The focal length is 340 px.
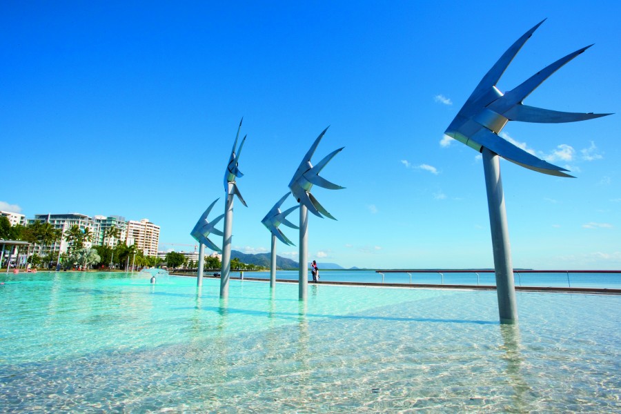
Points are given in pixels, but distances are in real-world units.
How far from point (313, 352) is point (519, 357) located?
344cm

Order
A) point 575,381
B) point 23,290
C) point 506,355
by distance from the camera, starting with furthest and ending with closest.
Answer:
point 23,290 → point 506,355 → point 575,381

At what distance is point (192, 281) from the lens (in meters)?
35.9

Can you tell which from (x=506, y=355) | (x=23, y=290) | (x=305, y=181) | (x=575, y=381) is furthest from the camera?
(x=23, y=290)

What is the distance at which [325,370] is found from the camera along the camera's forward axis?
4.95 m

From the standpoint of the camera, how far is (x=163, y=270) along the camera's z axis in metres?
51.2

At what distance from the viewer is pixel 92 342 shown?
671 cm

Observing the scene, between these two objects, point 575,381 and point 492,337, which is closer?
point 575,381

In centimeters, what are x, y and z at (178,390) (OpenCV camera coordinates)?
(-163, 225, 413)

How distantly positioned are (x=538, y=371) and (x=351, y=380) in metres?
2.73

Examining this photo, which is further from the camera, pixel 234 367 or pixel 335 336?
pixel 335 336

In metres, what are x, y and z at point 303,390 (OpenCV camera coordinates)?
(-0.09, 2.25, 4.11)

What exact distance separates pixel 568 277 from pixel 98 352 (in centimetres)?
2372

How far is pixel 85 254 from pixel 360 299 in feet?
267

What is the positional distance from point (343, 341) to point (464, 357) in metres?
2.31

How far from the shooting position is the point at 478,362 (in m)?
5.27

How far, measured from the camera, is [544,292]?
59.3 feet

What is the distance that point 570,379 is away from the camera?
14.7ft

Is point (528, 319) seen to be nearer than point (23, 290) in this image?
Yes

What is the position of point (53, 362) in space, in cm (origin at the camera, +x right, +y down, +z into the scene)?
(-409, 248, 535)

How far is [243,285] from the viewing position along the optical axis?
2892 cm

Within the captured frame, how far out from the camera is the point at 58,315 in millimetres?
10305

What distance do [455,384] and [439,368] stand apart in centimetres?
72
